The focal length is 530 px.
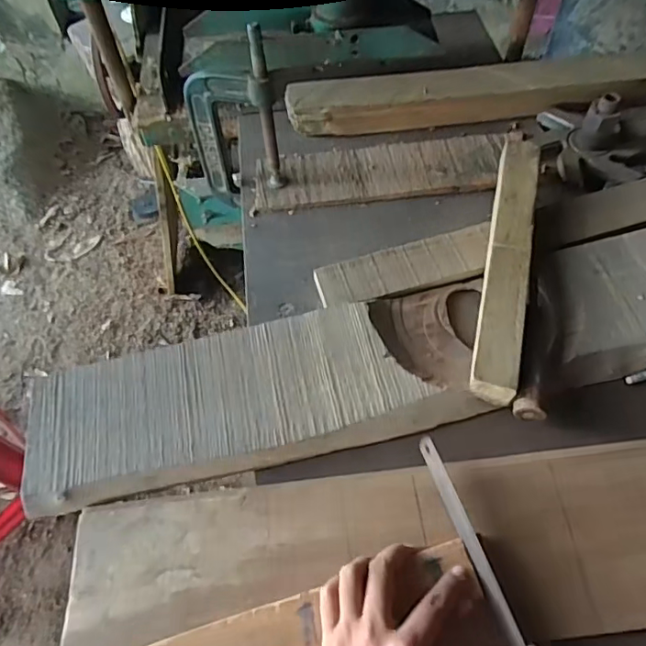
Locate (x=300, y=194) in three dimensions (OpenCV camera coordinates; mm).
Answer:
(-27, -152, 632)

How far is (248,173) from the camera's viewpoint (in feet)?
2.16

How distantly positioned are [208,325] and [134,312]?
226 mm

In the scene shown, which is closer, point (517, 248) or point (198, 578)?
point (198, 578)

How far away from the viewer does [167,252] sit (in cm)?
138.7

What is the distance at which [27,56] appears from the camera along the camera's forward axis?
5.849 ft

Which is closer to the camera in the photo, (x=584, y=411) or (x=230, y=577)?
(x=230, y=577)

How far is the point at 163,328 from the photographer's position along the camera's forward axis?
59.42 inches

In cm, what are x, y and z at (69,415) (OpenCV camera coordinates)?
(-22.8, 8.3, 47.8)

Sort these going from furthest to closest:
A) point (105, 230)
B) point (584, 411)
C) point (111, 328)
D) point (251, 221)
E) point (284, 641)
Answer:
point (105, 230) > point (111, 328) > point (251, 221) > point (584, 411) > point (284, 641)

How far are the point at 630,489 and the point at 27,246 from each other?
68.69 inches

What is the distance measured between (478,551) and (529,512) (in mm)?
65

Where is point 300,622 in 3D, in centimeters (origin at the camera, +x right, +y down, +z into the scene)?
(-1.6, 21.4, 38.0)

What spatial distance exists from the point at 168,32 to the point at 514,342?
2.110 feet

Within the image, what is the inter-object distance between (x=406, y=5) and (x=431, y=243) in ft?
1.28

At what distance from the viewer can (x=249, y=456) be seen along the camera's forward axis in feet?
1.49

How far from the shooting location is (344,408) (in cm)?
46.9

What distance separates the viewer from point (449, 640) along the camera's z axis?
35.8cm

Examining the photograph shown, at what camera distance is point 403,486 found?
0.44 metres

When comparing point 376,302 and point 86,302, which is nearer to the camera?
point 376,302

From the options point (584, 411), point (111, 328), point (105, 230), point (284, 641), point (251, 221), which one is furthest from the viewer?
point (105, 230)

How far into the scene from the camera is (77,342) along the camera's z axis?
148.5 centimetres

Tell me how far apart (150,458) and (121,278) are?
126.7cm
